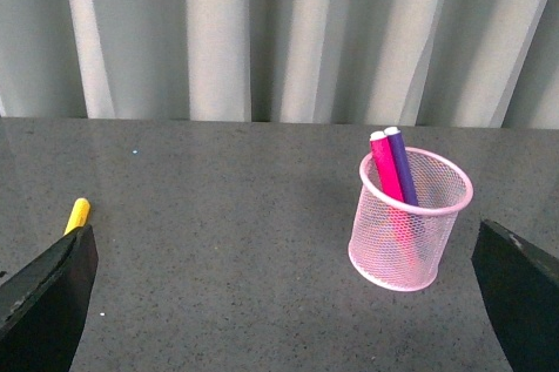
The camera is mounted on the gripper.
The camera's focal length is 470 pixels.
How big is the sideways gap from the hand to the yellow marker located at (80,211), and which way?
6.5 in to the left.
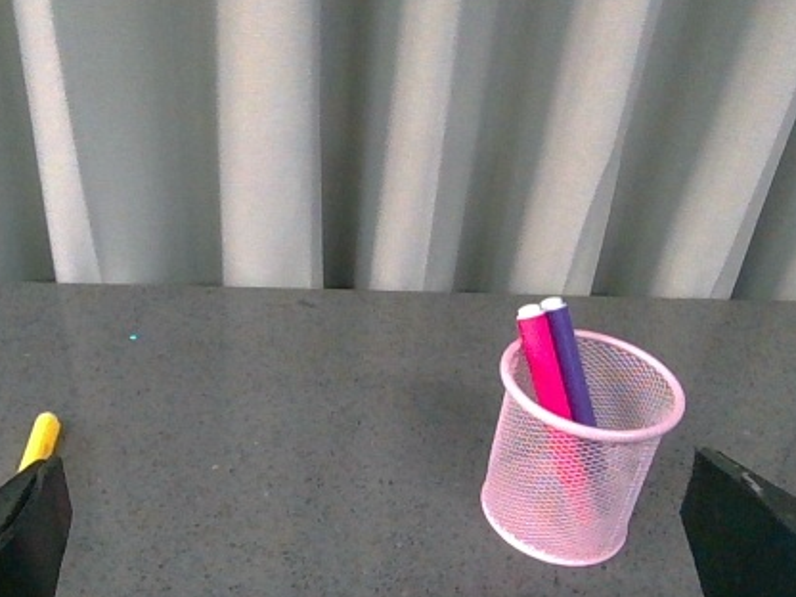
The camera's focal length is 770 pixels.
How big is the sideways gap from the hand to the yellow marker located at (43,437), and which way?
6.4 in to the left.
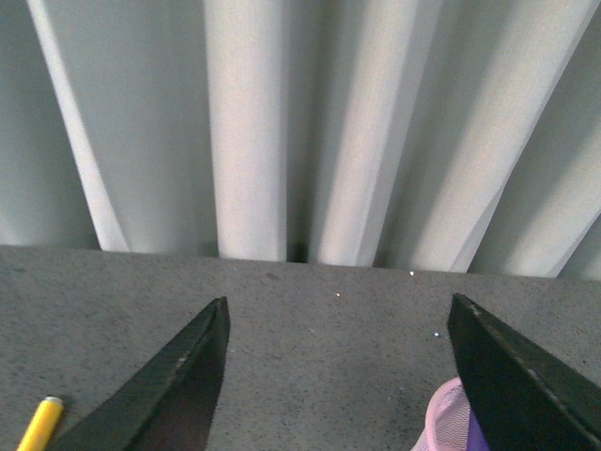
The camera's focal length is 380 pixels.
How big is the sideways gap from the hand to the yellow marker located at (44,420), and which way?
7.9 in to the left.
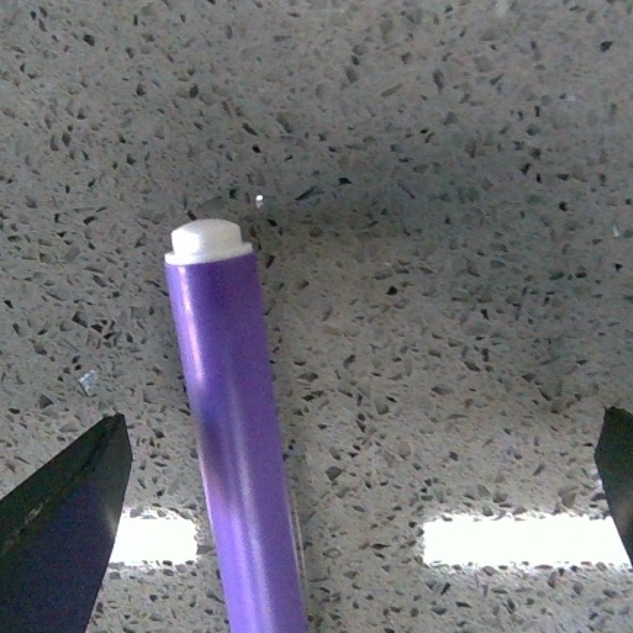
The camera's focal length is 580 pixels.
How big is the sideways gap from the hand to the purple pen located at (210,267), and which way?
0.9 in to the left.
